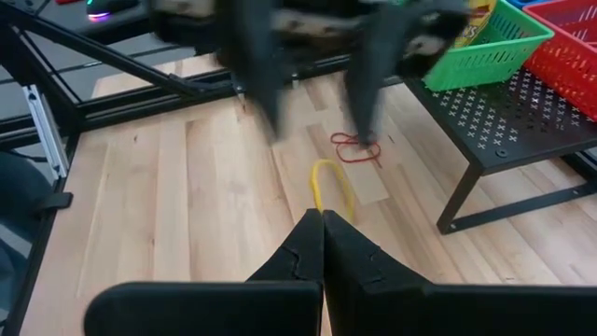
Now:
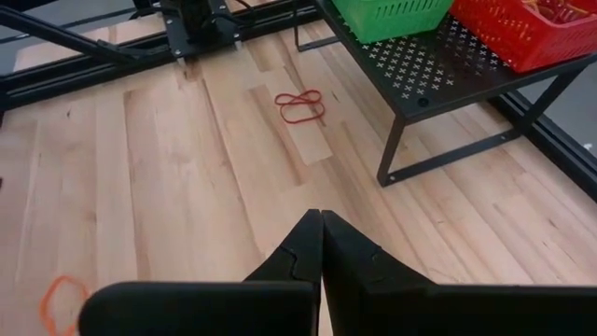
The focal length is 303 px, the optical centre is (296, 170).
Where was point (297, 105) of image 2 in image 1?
[352, 144]
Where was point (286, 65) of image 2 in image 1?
[342, 106]
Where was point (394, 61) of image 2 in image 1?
[466, 110]
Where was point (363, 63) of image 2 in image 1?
[433, 111]
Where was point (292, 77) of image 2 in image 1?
[347, 118]
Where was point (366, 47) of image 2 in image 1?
[436, 94]
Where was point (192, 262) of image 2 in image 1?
hidden
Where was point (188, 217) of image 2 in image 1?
[243, 249]
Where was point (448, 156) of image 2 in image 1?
[513, 207]
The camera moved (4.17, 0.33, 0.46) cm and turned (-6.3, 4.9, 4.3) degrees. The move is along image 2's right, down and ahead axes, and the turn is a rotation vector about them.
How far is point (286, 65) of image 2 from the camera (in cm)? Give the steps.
In image 1: (342, 106)
Lens distortion: small
Corrected for the turn = (342, 106) rotated by (6.3, -4.9, -4.3) degrees = (310, 69)
Parallax in x = 310 − 286 = 24 px
Pixels from centre = 310 − 296 = 14 px
Depth = (focal length × move right − pixels from centre × move ahead) ÷ parallax = (303 × 4.17 − 14 × 0.46) ÷ 24 = (1263.51 − 6.44) ÷ 24 = 1257.07 ÷ 24 = 52.4 cm
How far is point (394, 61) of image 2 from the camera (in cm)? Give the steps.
In image 1: (466, 110)
Lens distortion: small
Corrected for the turn = (466, 110) rotated by (6.3, -4.9, -4.3) degrees = (432, 66)
Parallax in x = 432 − 394 = 38 px
Pixels from centre = 432 − 296 = 136 px
Depth = (focal length × move right − pixels from centre × move ahead) ÷ parallax = (303 × 4.17 − 136 × 0.46) ÷ 38 = (1263.51 − 62.56) ÷ 38 = 1200.95 ÷ 38 = 31.6 cm
